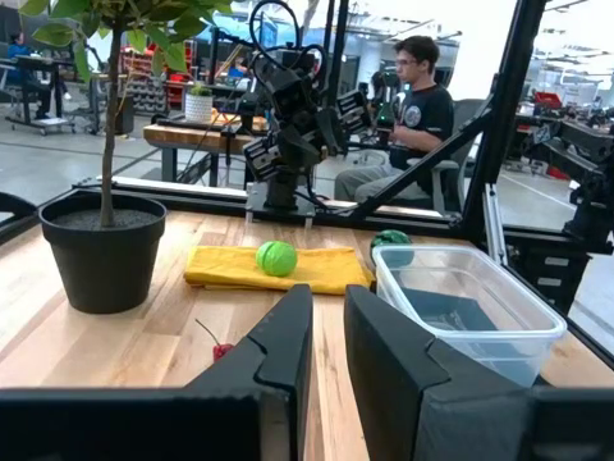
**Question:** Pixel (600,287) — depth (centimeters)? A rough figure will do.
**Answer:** I'd say 267 centimeters.

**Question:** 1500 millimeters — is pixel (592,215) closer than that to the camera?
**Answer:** Yes

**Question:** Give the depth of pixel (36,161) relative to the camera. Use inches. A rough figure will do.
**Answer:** 141 inches.

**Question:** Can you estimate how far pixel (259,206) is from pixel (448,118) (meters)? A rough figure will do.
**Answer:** Looks like 1.57 meters.

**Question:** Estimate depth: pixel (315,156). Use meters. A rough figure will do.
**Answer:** Roughly 0.62 meters.

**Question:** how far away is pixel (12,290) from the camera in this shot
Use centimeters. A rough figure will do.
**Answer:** 44 centimeters from the camera.

